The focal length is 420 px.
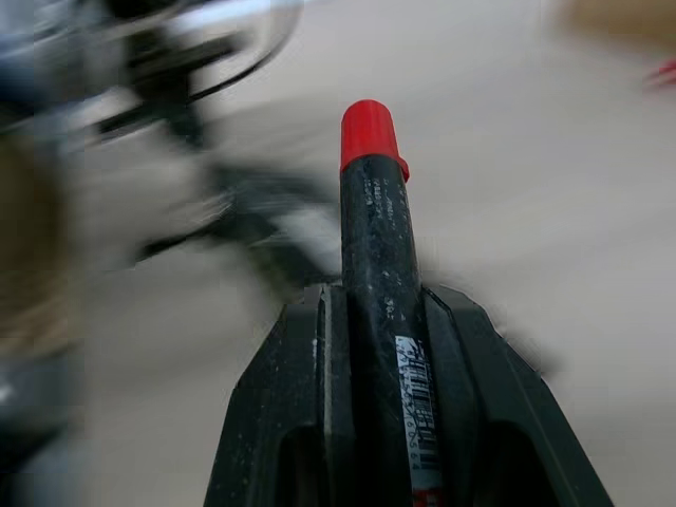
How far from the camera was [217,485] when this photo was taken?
0.173 ft

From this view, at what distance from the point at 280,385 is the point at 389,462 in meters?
0.020

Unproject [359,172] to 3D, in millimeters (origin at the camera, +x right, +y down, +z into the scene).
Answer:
(7, -21, 110)

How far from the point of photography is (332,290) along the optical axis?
0.084m

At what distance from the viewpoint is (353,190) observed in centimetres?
10.8

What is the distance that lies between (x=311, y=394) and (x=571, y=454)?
0.036 meters

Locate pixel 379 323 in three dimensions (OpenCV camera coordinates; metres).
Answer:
(0.009, 0.013, 0.077)

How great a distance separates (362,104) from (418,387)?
3.69 inches

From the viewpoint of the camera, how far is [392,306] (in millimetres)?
80

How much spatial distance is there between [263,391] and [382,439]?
0.066 feet

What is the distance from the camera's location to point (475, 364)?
0.062 m

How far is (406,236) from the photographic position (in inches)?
3.84

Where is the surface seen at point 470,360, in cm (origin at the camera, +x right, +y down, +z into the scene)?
(2.1, 1.7, 6.3)

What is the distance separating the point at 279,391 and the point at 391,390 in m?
0.019

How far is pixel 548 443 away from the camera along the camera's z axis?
2.17 inches

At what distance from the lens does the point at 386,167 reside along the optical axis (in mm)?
111

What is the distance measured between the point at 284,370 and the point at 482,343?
0.104 ft

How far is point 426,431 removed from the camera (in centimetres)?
6.4
